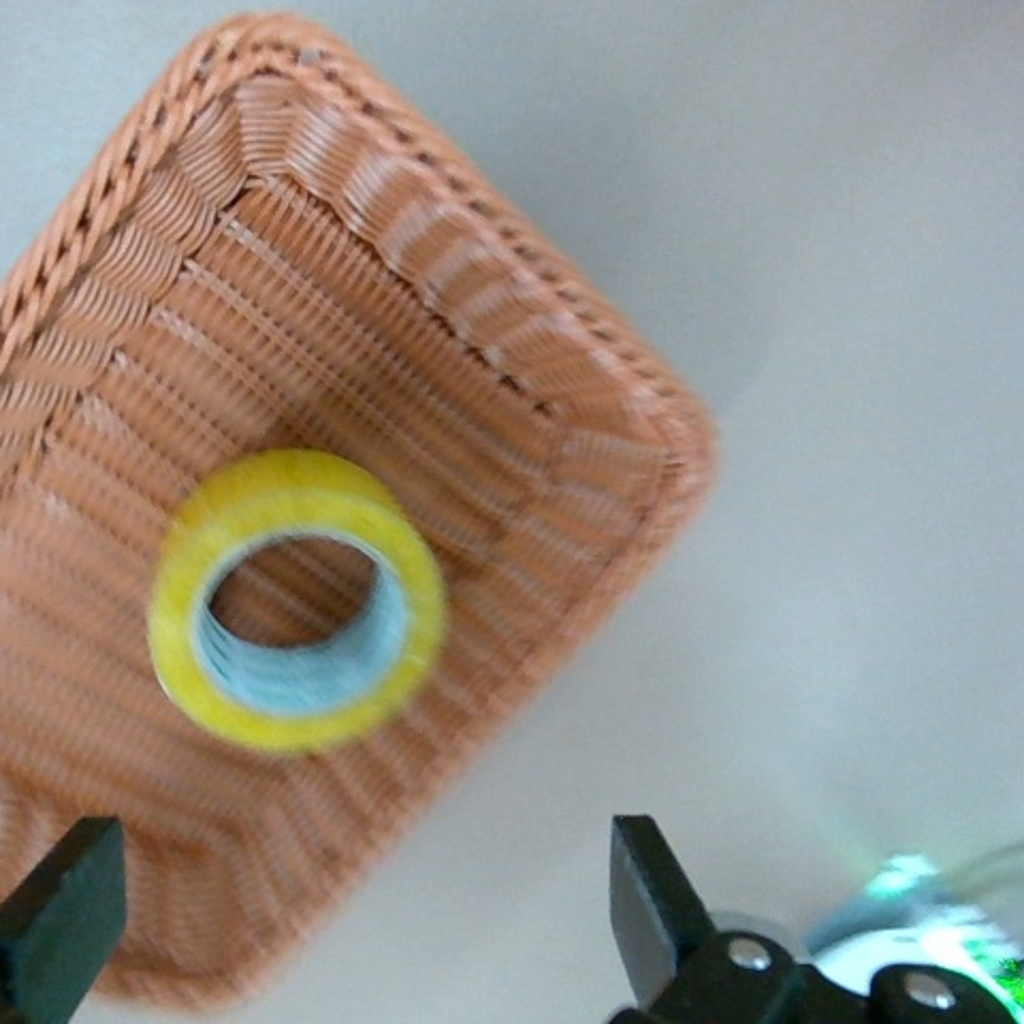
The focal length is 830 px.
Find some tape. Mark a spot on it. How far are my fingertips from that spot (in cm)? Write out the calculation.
Where the fingertips would meet: pixel (370, 833), depth ≈ 16.4 cm
Tape: pixel (318, 694), depth ≈ 34.0 cm
Forward = object depth - fingertip depth = 34.0 - 16.4 = 17.6 cm
Right of the fingertips ≈ -3.2 cm
Down from the fingertips ≈ 0.9 cm
Distance = √(forward² + right² + down²) = √(17.6² + (-3.2)² + 0.9²) = 17.9 cm
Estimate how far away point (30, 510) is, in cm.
32.0
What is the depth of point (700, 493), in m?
0.326
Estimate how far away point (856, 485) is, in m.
0.426
